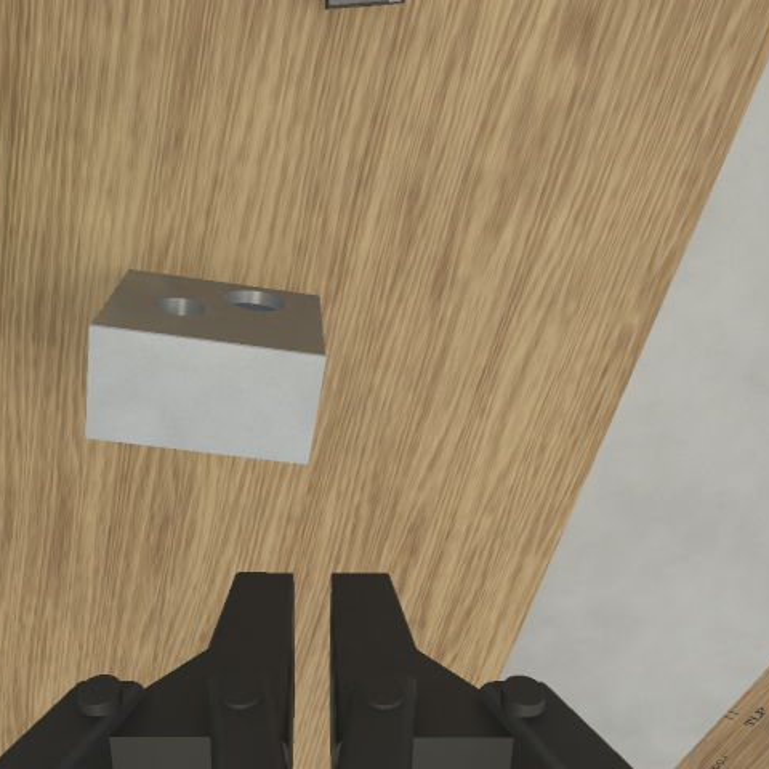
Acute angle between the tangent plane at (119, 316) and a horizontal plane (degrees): 90
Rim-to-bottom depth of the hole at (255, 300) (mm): 5
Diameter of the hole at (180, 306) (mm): 17
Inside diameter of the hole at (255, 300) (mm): 22
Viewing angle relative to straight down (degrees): 25
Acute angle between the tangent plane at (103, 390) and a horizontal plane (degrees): 0
